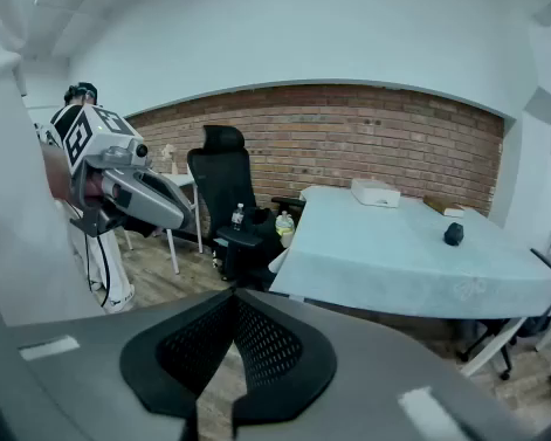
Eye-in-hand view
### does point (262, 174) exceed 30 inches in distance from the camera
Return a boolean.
true

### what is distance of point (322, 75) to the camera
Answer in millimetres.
About 868 millimetres.

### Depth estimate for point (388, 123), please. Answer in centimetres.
Approximately 101 centimetres.

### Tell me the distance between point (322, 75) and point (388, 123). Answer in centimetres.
Around 53 centimetres.

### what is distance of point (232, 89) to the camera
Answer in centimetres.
Approximately 100 centimetres.

